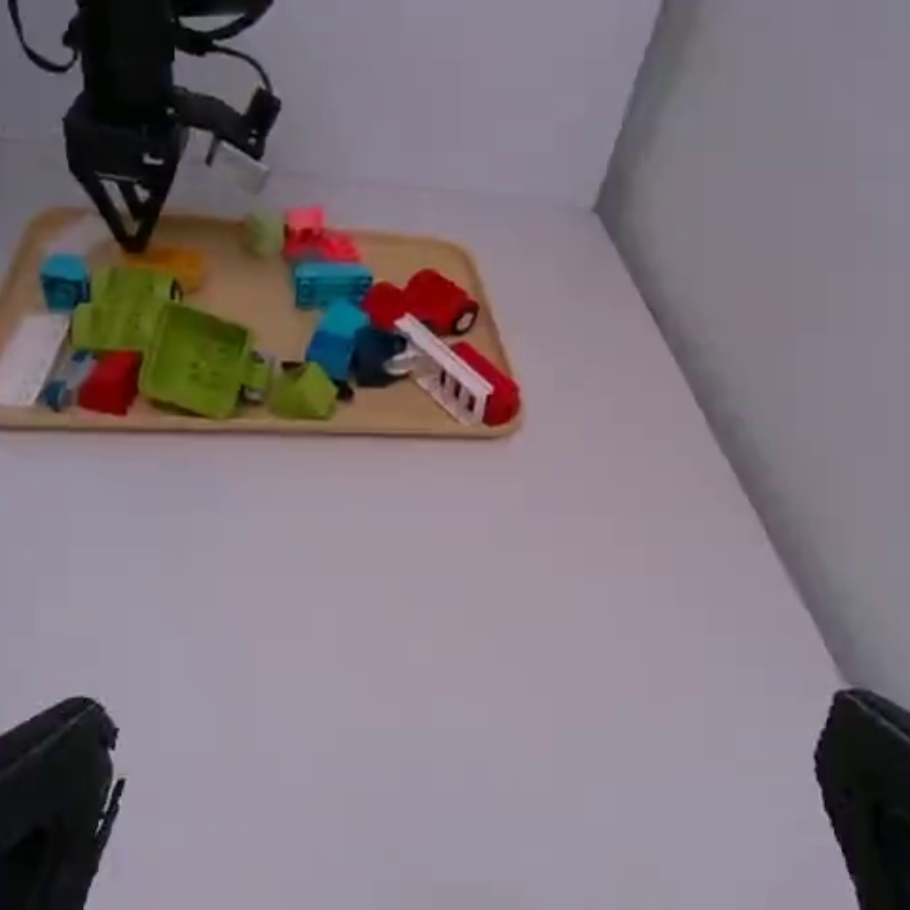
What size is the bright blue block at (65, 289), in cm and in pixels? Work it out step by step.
True size ≈ 4.1 cm
Endpoints: (65, 254), (65, 311)
Size in pixels = 311 − 254 = 57 px
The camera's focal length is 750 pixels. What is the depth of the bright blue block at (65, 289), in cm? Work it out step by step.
Distance from the camera = focal length × true size / size in pixels = 750 × 4.1 / 57 = 53.9 cm
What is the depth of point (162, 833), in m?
0.327
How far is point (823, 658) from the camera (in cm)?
47.4
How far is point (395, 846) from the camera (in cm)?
34.3
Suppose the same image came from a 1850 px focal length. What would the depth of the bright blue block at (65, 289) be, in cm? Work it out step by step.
Distance from the camera = focal length × true size / size in pixels = 1850 × 4.1 / 57 = 133.1 cm
